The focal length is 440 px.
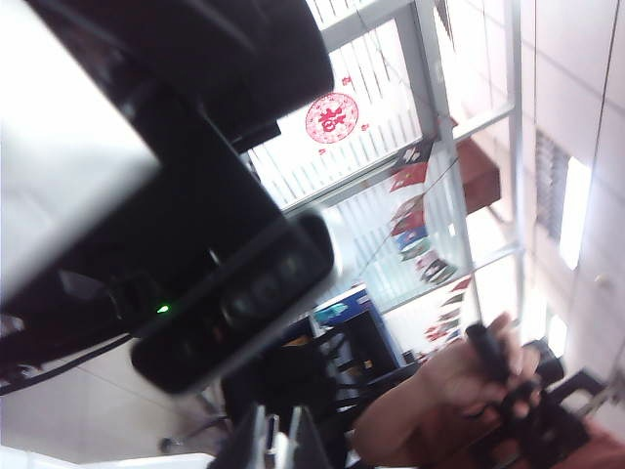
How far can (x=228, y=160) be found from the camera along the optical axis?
0.455ft

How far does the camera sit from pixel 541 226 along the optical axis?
2.962m

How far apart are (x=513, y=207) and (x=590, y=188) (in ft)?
1.628

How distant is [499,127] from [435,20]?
39.89 inches

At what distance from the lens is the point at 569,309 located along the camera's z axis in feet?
10.214

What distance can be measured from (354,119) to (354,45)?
0.320 metres

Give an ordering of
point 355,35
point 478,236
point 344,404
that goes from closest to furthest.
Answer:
point 355,35
point 344,404
point 478,236

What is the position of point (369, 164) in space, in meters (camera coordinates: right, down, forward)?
(0.236, -0.344, 2.155)

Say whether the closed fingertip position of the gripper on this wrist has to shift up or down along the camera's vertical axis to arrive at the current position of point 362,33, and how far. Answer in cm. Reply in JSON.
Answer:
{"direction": "up", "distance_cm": 83.1}

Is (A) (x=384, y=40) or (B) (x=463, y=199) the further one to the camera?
(B) (x=463, y=199)

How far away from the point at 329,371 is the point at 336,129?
1144mm

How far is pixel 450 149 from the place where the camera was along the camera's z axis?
2202 millimetres

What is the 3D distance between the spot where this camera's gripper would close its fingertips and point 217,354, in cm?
4.2

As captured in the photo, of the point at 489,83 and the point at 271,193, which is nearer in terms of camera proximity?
the point at 271,193

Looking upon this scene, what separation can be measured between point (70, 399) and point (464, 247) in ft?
7.097

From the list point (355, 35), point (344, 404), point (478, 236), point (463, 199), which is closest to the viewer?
point (355, 35)

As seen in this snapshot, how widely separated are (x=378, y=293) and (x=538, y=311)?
1.607 meters

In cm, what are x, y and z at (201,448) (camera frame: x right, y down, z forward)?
(-55.8, 100.0, 208.9)

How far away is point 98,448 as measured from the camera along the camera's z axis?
1564 millimetres

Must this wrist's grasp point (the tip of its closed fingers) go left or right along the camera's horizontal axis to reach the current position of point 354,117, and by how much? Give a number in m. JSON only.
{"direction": "right", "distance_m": 0.161}

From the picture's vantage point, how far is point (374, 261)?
259.3cm

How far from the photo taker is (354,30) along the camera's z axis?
1736mm

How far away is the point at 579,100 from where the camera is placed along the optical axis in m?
2.069

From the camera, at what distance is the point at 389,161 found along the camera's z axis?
2.161 metres

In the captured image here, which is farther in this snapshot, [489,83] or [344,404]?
[489,83]

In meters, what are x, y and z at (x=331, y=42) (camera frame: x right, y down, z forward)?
(0.041, -0.754, 1.741)

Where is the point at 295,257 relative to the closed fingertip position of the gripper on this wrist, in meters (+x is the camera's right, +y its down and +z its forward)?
(0.002, -0.031, 0.033)
